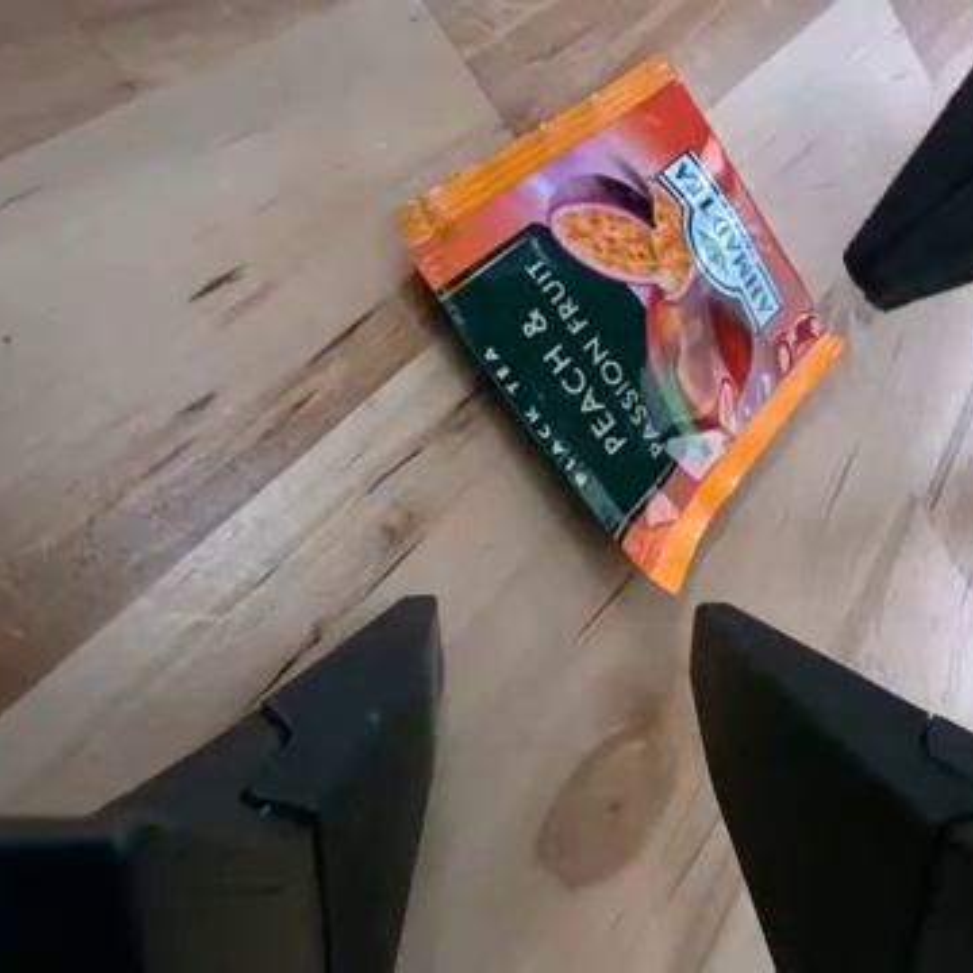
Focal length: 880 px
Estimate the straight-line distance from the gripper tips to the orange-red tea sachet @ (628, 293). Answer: approximately 5.8 cm
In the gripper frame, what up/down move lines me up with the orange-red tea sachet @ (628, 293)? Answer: up: 3.8 cm
